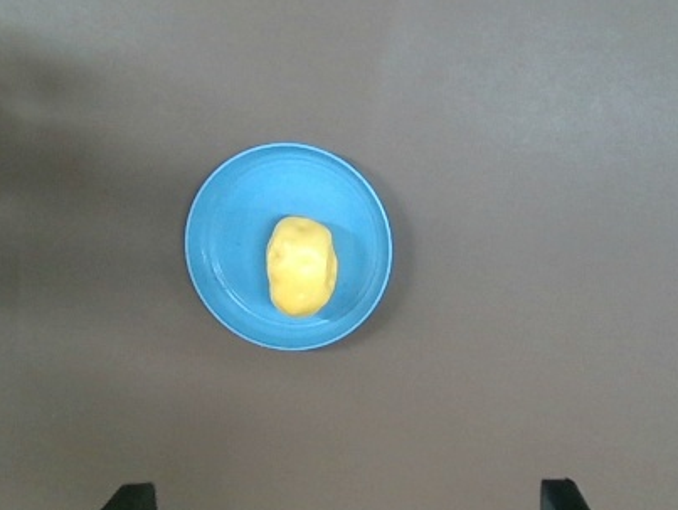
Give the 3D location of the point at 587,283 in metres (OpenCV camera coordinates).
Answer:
(0.238, 0.027, 0.605)

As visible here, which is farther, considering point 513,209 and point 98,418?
point 98,418

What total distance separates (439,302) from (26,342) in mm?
437

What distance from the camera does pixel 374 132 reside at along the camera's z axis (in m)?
0.612

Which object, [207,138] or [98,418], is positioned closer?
[207,138]

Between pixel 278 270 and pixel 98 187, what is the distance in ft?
0.703

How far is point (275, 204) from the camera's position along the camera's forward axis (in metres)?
0.634

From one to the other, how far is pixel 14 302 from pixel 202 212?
237 millimetres

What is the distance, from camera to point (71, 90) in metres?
0.652

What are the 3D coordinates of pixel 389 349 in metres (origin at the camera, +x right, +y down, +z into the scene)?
(0.051, 0.094, 0.648)

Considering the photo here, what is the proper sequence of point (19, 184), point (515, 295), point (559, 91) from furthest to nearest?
point (19, 184) > point (515, 295) > point (559, 91)

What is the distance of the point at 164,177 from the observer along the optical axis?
65.3cm

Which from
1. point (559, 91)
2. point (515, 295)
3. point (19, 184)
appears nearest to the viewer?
point (559, 91)

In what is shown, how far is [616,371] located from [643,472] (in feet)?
0.366

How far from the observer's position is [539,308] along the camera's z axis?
616 mm

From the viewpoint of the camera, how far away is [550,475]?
64.5 centimetres

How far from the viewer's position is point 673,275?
590 millimetres

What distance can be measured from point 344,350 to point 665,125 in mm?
372

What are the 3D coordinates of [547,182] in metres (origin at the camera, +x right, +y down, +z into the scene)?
(0.195, -0.068, 0.594)

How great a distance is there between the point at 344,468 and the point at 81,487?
0.292m

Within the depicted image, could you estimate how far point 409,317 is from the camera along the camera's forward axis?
25.13 inches

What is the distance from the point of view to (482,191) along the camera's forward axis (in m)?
0.605

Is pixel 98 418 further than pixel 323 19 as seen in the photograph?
Yes
